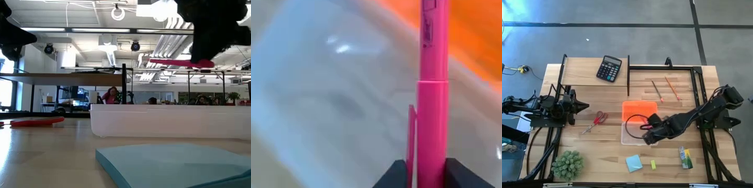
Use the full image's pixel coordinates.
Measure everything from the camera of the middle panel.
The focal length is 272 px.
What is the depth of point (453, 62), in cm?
21.3
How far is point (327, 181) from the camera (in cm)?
22.6
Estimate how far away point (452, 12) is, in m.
0.215
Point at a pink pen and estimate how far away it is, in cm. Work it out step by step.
Pixel: (432, 99)
Endpoints: (416, 105), (447, 106)
Apparent size = sqrt((447 - 416)^2 + (106 - 105)^2) = 31 px
Actual size ≈ 1.1 cm
Distance from the camera = focal length * actual size / apparent size = 272 * 1.1 / 31 = 9.7 cm
